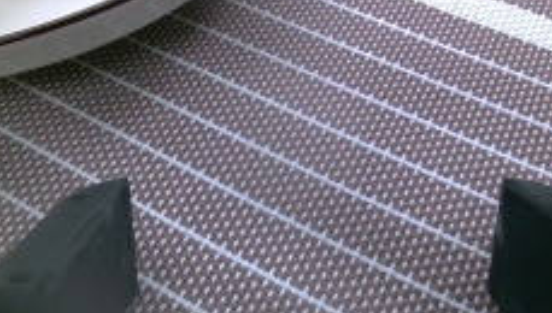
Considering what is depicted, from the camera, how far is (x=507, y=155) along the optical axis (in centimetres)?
12.0

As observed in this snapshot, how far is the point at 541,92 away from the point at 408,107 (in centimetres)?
3.4

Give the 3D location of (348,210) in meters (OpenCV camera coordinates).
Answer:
(0.016, 0.012, 0.113)

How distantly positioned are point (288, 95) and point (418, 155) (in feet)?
0.112

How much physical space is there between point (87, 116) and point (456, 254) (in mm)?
89

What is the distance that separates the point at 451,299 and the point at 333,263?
0.024 metres

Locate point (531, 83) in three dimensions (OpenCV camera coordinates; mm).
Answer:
(64, -18, 132)

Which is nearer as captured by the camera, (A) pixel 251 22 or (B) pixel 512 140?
(B) pixel 512 140

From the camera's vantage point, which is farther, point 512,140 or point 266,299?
point 512,140

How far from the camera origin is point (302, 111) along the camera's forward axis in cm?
12.7

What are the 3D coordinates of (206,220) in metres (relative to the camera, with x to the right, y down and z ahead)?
(-0.015, 0.014, 0.111)

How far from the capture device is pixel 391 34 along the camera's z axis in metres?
0.140

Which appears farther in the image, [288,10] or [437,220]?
[288,10]

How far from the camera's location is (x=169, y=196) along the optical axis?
114 mm

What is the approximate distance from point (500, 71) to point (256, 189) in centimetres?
7.0

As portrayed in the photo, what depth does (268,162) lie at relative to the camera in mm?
119

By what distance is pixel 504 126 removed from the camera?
125 millimetres

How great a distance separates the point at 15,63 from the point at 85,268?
5.3 cm

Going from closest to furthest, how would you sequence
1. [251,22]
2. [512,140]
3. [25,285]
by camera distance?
[25,285] → [512,140] → [251,22]

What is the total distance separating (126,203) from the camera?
3.40 inches

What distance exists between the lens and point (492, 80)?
0.434ft

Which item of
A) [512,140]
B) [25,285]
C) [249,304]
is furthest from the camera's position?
[512,140]

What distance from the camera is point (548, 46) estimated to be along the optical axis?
5.46 inches
